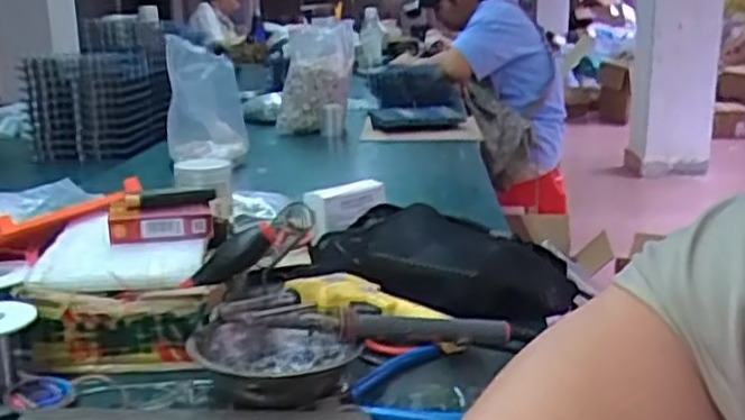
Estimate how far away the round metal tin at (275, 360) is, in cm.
58.1
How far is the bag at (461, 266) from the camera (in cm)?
76.9
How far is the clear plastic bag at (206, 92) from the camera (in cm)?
139.1
